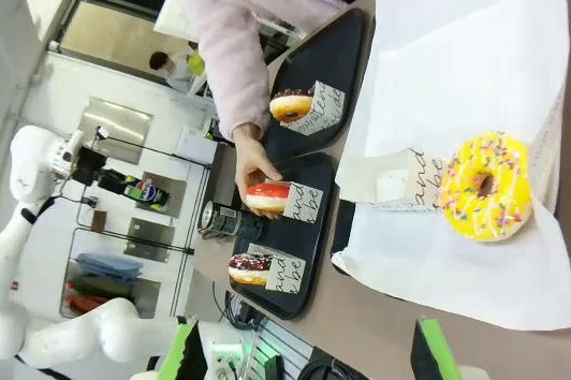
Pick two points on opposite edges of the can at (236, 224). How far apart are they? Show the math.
Physical span ≈ 12.0 cm
Edges: (202, 215), (261, 232)
Apparent span = sqrt((261 - 202)^2 + (232 - 215)^2) = 61 px
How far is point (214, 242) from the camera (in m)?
1.02
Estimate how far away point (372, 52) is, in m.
0.50
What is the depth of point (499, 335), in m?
0.28
